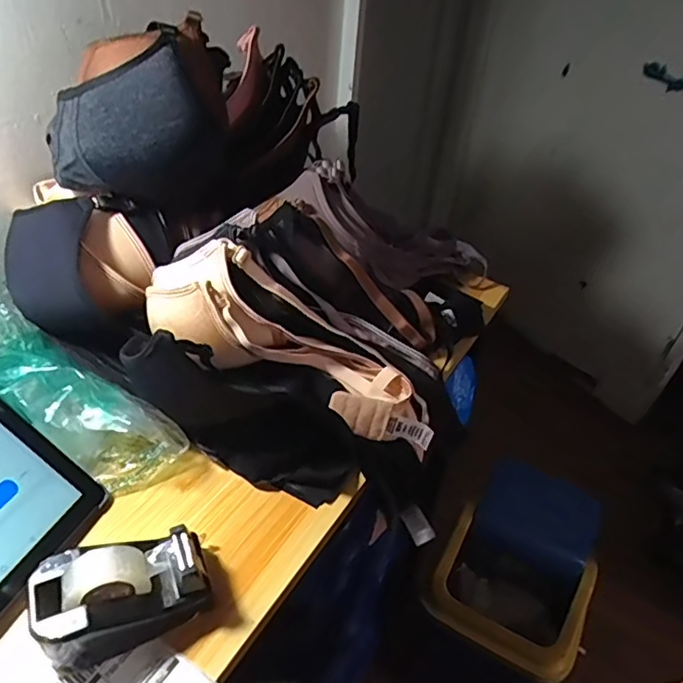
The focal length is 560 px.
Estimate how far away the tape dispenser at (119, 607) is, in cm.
34.5
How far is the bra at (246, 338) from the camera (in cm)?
45.9
